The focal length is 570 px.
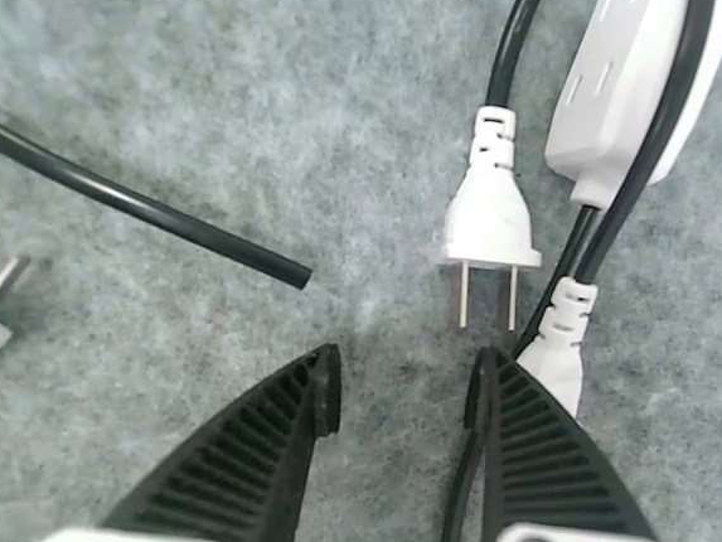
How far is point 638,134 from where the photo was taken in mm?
112

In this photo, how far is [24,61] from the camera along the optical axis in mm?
119

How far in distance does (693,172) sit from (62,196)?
0.150 m

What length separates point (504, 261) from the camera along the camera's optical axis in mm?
124

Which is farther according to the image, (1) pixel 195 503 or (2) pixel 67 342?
(2) pixel 67 342

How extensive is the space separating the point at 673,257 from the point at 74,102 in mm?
145

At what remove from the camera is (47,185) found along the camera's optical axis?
0.393 feet

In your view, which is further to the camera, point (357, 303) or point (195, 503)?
point (357, 303)

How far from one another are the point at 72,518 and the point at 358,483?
0.199ft

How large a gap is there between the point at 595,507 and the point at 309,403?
52 millimetres

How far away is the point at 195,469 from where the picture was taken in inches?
3.49

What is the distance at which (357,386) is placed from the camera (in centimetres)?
13.1

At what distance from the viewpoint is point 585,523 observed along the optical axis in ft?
0.267

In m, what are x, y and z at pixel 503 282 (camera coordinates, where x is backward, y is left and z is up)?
(-0.135, -0.034, -0.003)

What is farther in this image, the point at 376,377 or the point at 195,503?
the point at 376,377

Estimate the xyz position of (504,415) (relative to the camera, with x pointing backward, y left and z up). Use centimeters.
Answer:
(-10.5, -2.7, -2.7)

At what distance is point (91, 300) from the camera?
0.122 meters

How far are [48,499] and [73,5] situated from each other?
0.102m

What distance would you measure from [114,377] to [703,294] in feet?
0.474

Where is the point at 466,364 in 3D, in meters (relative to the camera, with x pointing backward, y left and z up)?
(-0.135, -0.025, -0.023)

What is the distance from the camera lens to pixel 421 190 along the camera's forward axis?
0.435 ft
